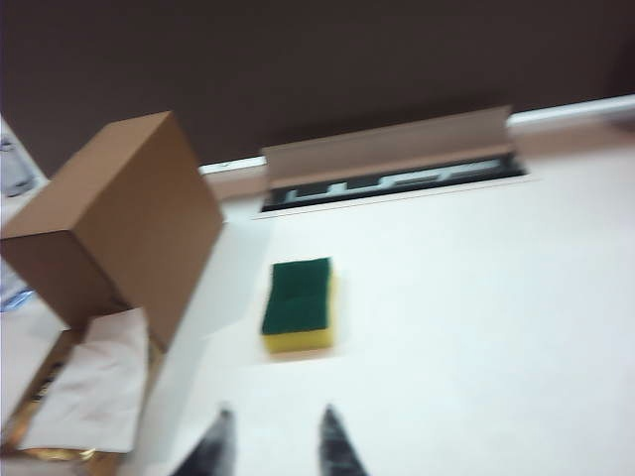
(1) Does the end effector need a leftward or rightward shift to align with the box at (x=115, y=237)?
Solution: Should be left.
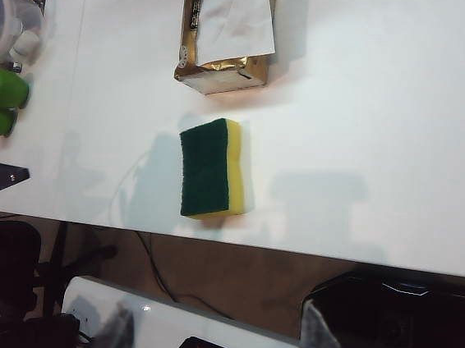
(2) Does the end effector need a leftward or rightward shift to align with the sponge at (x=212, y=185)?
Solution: Should be left.
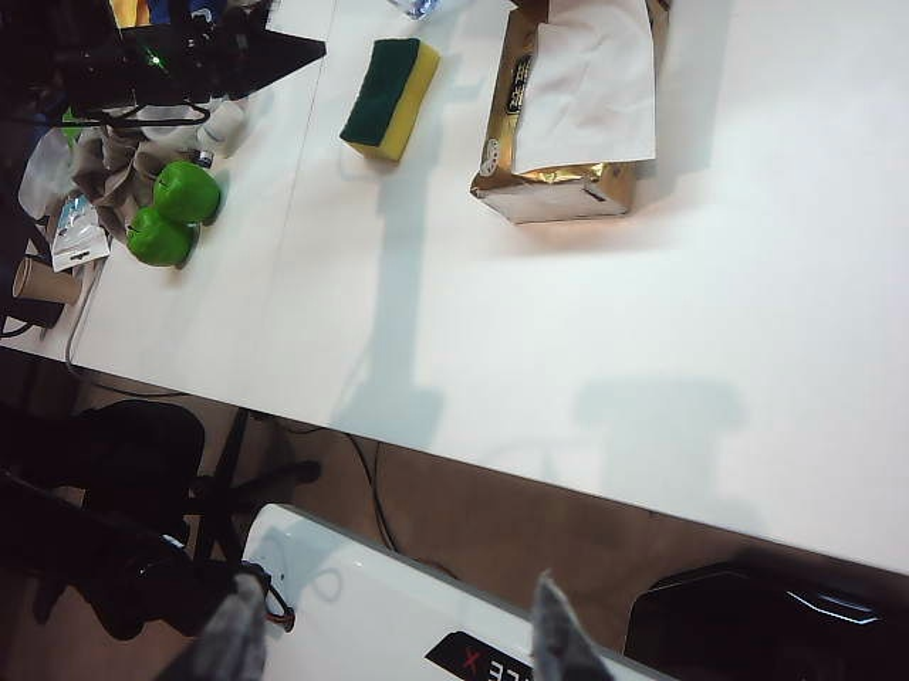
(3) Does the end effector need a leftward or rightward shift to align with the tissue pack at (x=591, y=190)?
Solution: Should be right.
